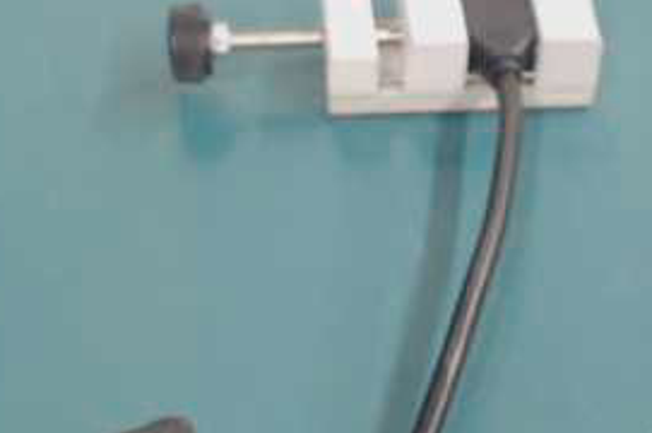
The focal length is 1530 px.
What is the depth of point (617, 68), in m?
0.36
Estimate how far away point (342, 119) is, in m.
0.36
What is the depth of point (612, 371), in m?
0.32
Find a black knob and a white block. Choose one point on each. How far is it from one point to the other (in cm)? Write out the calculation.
Black knob: at (188, 27), depth ≈ 34.6 cm
White block: at (434, 39), depth ≈ 34.3 cm
Offset across the image ≈ 5.5 cm
Depth offset = 34.6 - 34.3 = 0.3 cm
Distance = √(offset across the image² + depth offset²) = √(5.5² + 0.3²) = 5.5 cm
